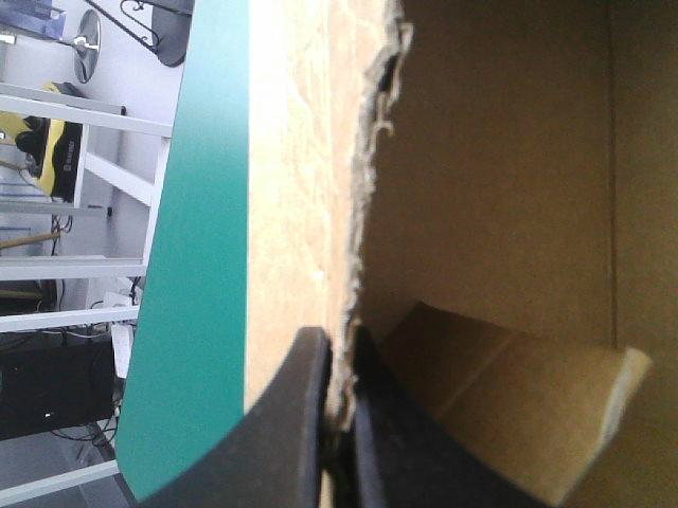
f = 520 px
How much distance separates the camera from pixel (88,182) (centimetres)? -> Roughly 275.5 centimetres.
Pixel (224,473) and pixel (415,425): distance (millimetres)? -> Close to 29 millimetres.
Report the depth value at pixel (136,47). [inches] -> I'd estimate 97.2 inches.
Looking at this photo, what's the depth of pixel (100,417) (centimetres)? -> Pixel (100,417) sits about 234.9 centimetres away.
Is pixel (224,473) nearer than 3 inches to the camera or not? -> Yes.
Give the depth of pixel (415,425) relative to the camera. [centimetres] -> Depth: 7.8 centimetres.
